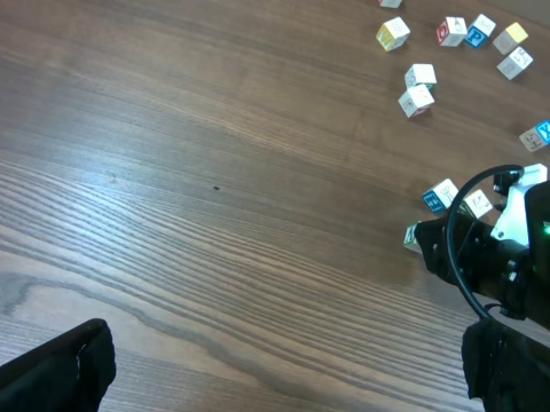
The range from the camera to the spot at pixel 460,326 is 17.3 inches.
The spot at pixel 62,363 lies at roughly 3.0 inches from the camera.
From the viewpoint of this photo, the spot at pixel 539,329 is 17.9 inches away.
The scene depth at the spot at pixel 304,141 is 18.9 inches.
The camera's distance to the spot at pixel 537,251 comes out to 9.8 inches.
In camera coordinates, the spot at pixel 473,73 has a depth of 21.7 inches.
